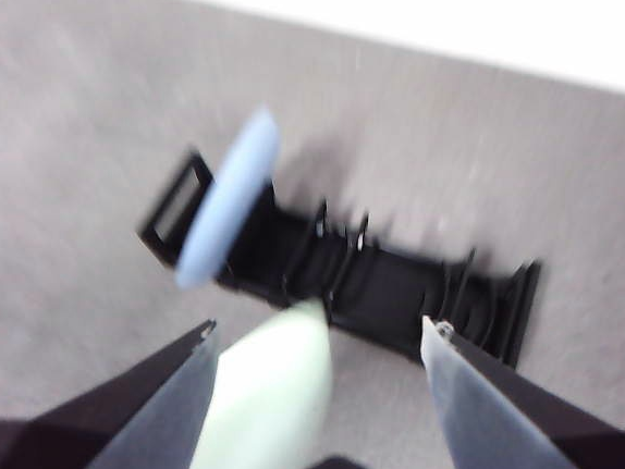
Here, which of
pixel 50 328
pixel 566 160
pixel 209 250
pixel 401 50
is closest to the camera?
pixel 209 250

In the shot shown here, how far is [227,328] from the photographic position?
550 millimetres

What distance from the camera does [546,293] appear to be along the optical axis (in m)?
0.54

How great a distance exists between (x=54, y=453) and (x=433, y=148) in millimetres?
623

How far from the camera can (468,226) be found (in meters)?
0.58

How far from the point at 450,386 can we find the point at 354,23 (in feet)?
2.36

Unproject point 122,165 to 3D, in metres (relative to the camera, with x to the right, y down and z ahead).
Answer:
(-0.254, -0.092, 0.669)

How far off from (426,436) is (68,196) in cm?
52.6

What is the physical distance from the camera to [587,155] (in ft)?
2.00

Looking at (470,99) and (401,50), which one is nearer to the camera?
(470,99)

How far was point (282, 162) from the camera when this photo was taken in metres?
0.65

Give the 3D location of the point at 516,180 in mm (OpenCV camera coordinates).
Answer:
(254, -68, 604)

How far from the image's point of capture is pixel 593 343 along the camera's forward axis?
50.5 cm

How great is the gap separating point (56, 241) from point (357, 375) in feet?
1.33

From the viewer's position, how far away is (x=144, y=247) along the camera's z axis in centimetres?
60.8

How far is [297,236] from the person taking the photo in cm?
58.3

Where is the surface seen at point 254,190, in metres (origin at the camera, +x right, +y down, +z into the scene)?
(-0.054, -0.040, 0.456)

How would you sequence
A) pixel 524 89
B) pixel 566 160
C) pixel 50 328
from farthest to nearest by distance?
pixel 524 89 > pixel 566 160 > pixel 50 328

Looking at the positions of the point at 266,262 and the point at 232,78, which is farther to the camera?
the point at 232,78

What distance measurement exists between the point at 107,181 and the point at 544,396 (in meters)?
0.66

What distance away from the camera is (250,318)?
554 millimetres

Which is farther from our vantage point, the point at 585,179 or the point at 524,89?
the point at 524,89

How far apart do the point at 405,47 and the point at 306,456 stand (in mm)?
565
